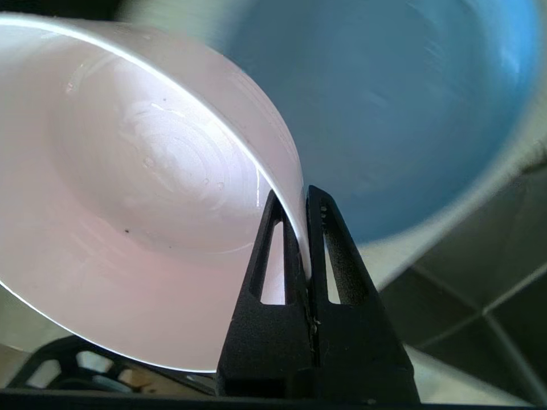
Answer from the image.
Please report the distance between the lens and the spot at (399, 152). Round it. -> The camera is 28cm from the spot at (399, 152).
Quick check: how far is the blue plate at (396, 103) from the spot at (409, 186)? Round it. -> Roughly 7cm in a straight line.
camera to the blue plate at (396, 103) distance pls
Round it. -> Approximately 26cm.
